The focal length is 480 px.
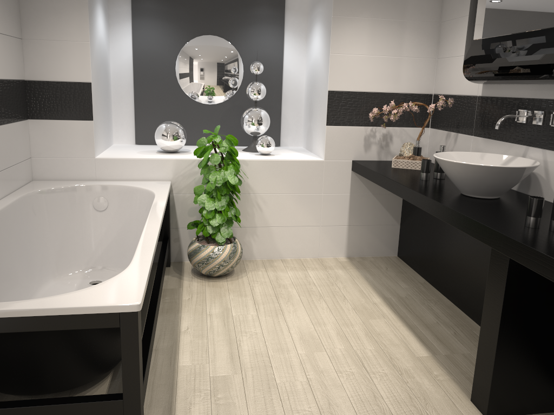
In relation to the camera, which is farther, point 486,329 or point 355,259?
point 355,259

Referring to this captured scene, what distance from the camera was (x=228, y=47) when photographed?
4.37 meters

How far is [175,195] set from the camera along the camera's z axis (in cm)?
378

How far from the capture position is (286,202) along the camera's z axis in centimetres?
394

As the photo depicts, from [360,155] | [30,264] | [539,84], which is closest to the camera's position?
[539,84]

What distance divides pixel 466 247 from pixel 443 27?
1.79 metres

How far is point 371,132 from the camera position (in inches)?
155

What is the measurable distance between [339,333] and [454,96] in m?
2.00

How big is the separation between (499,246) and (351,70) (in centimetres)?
215

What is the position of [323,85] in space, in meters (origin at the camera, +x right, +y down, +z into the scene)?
(0.38, -0.88, 3.94)

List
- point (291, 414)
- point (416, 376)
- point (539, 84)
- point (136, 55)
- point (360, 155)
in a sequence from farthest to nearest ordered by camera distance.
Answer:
point (136, 55) → point (360, 155) → point (539, 84) → point (416, 376) → point (291, 414)

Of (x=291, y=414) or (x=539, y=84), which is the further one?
(x=539, y=84)

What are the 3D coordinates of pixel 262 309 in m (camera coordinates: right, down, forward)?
(-0.09, 0.77, 3.12)

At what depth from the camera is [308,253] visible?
4071 millimetres

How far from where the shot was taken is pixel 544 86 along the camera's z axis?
8.83 ft

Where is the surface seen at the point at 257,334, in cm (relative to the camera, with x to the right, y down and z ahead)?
(-11, 84, 280)

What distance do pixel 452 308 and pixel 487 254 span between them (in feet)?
1.71

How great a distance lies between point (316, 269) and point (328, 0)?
83.9 inches

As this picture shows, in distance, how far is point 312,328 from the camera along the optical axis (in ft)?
9.49

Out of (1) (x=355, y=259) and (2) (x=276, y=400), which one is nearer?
(2) (x=276, y=400)

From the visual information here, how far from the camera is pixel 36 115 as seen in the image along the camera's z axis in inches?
137

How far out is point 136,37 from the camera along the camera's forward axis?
424 centimetres

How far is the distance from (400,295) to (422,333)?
53 cm
